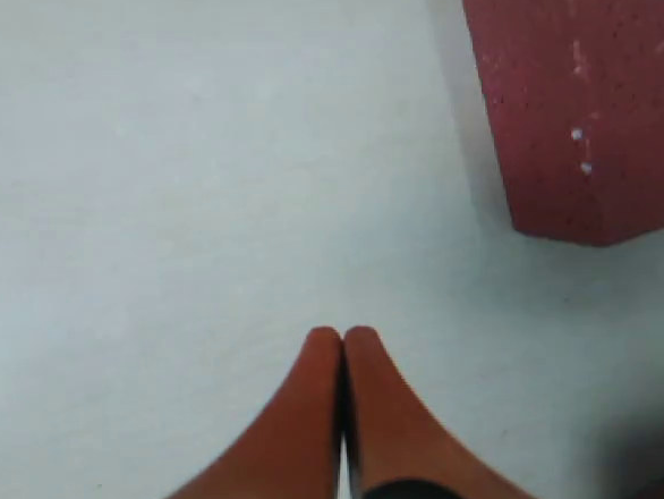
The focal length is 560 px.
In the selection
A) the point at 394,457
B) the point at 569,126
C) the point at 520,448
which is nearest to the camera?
the point at 394,457

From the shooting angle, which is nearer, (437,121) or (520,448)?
(437,121)

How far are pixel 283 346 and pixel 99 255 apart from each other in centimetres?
6.9

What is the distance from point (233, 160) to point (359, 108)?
0.05 m

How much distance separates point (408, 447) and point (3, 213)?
15.4cm

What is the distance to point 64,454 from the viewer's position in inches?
7.38

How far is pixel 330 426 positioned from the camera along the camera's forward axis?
81 mm

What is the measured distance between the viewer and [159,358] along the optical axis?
7.51 inches

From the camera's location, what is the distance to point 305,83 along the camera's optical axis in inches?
7.52

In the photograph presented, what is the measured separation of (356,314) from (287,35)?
0.10 m

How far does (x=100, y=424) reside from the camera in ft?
0.62

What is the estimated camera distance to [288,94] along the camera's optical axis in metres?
0.19

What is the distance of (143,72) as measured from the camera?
17.9 cm

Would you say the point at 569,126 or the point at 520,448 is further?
the point at 520,448

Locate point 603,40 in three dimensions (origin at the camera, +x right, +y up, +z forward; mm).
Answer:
(80, 62, 163)

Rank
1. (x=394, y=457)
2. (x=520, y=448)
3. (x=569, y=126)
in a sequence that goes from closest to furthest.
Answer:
(x=394, y=457) → (x=569, y=126) → (x=520, y=448)

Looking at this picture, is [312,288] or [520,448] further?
[520,448]

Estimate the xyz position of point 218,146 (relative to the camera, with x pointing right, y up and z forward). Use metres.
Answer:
(-0.038, 0.035, 0.187)

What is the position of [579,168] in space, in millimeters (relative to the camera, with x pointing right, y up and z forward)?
(75, 25, 168)

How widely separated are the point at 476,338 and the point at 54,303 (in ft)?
0.49

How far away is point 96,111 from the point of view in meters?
0.18

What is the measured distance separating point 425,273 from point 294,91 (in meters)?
0.08

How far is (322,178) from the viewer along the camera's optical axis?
0.20m
